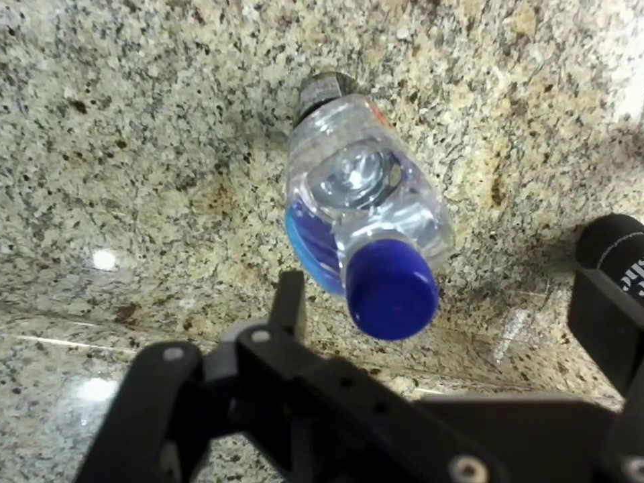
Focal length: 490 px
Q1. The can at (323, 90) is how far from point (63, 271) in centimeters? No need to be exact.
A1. 31 cm

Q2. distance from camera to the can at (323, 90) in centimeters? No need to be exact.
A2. 34 cm

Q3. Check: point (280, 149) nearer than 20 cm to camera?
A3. no

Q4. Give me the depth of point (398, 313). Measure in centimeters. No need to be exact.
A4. 16 cm

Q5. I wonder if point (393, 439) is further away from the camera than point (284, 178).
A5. no

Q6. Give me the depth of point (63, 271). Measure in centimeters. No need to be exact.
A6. 48 cm

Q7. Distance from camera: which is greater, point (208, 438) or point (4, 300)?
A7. point (4, 300)

